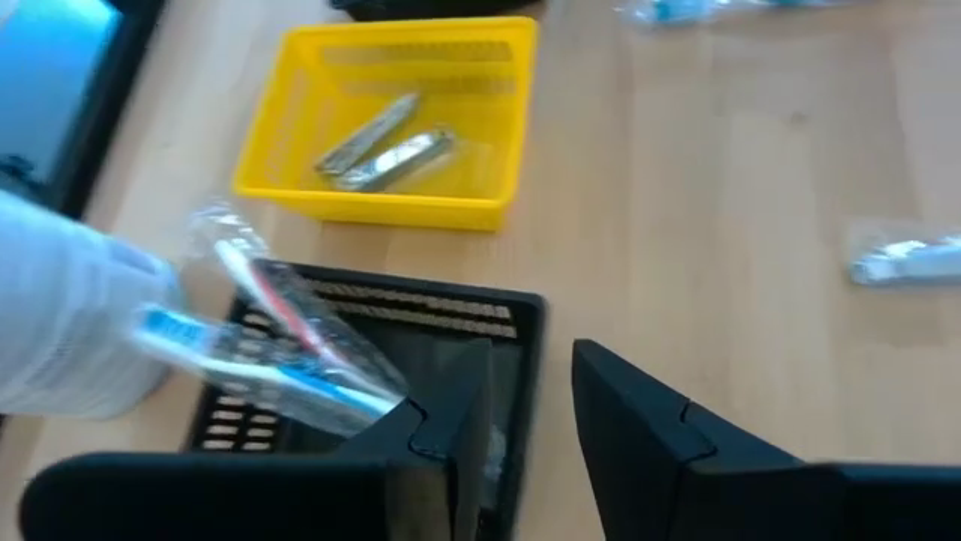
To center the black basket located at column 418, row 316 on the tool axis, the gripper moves 5cm left and 5cm down.
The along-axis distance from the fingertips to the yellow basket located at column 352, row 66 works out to 23cm.
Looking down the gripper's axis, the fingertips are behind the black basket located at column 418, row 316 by 13cm.
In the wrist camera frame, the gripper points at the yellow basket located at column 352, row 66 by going up.
